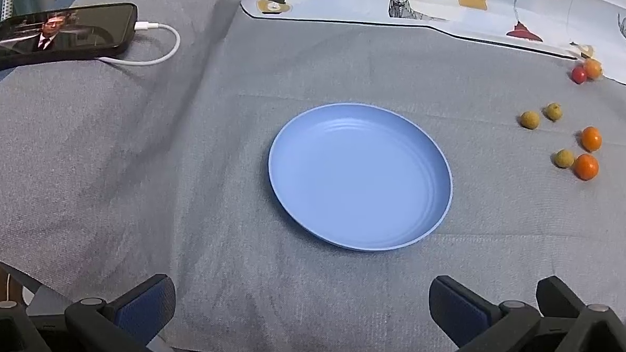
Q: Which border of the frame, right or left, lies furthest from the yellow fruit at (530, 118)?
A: left
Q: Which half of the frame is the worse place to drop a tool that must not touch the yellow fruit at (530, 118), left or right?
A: right
